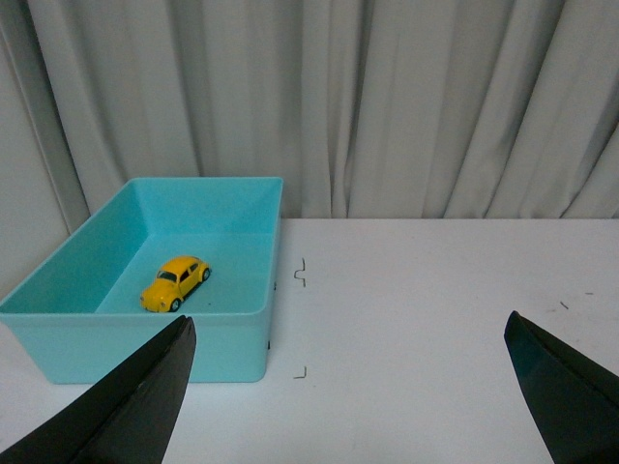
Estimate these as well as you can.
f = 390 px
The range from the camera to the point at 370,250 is 60.3 centimetres.
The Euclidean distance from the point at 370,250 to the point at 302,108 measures 23.8 centimetres.
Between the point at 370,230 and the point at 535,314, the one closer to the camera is the point at 535,314.
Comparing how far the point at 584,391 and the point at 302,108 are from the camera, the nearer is the point at 584,391.
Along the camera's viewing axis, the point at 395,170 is 61.0 centimetres out.
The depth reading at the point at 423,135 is 57.7 centimetres.
